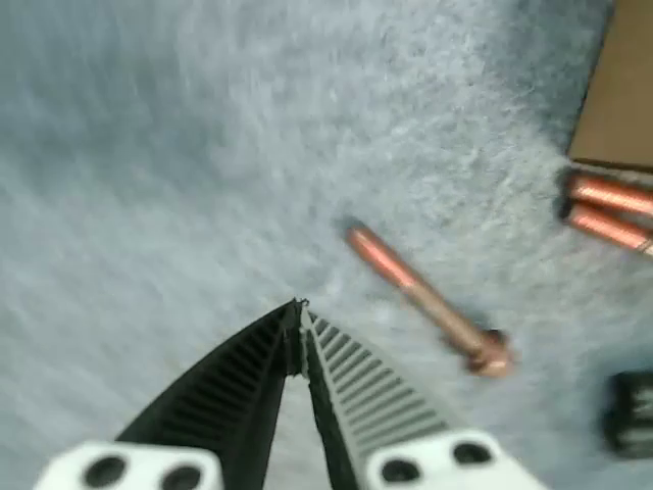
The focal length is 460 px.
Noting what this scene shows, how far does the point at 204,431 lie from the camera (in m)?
0.083

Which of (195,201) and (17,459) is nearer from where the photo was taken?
(195,201)

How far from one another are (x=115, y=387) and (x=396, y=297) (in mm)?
118

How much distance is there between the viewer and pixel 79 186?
0.546 ft

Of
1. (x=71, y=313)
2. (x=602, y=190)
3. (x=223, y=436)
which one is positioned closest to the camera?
(x=223, y=436)

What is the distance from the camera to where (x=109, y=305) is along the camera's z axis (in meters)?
0.178

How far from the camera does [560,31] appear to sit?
0.153 meters

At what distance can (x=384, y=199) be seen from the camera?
0.547 ft

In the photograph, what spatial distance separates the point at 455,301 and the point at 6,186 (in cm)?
17.1

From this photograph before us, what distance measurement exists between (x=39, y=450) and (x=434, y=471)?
19.2 centimetres

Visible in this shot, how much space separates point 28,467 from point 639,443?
0.248 metres

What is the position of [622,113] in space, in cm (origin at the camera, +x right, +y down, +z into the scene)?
(8.6, -3.8, 13.5)

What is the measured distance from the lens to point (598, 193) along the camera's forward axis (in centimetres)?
15.9

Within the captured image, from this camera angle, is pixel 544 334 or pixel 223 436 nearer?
pixel 223 436

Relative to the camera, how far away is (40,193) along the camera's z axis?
16.7 cm

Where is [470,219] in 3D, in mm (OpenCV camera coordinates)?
(53, -9, 168)

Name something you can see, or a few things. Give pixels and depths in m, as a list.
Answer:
- single bolt (422, 302): 0.173 m
- carpet (153, 153): 0.163 m

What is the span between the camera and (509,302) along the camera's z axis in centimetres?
17.6
